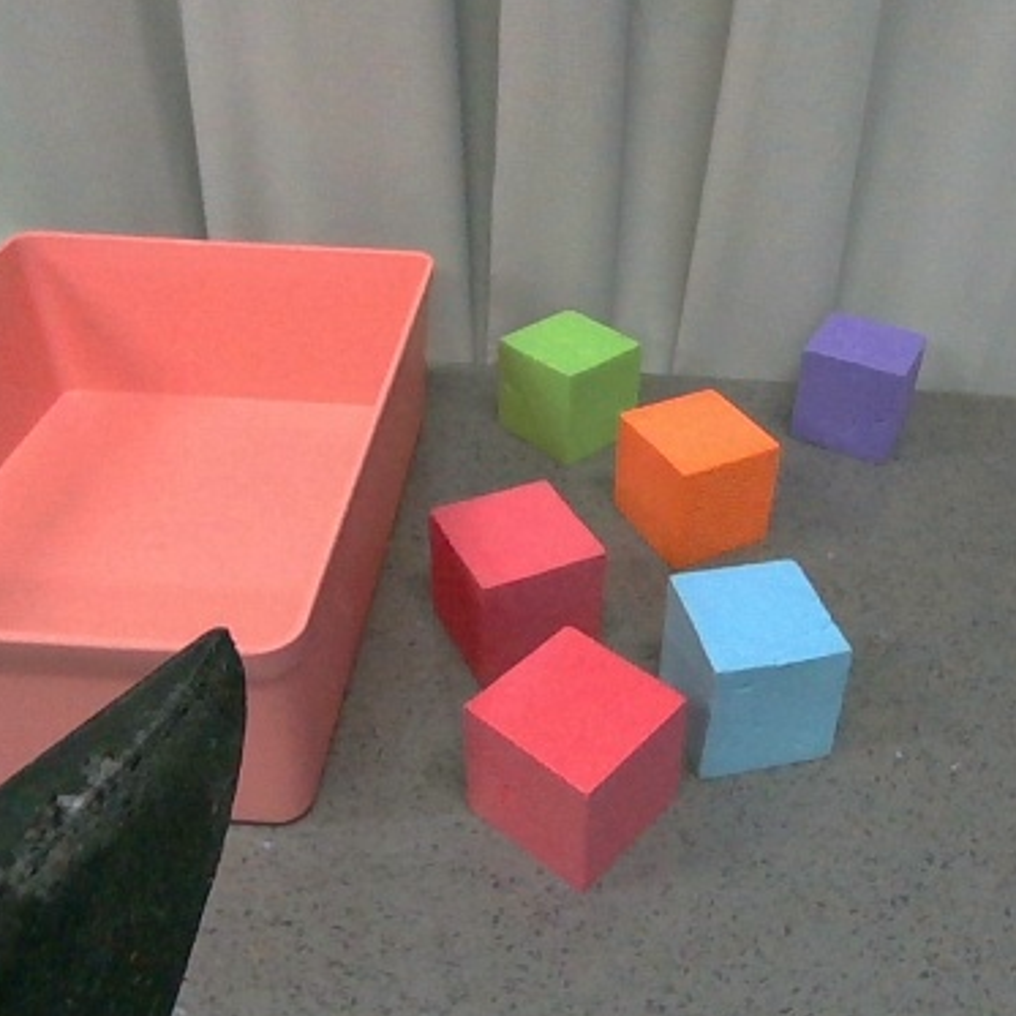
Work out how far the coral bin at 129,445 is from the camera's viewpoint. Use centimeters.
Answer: 62.5 cm.
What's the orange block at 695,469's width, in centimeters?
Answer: 9.3 cm.
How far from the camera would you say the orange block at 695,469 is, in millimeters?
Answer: 532 mm.
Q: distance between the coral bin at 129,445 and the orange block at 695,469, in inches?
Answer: 13.0 in.
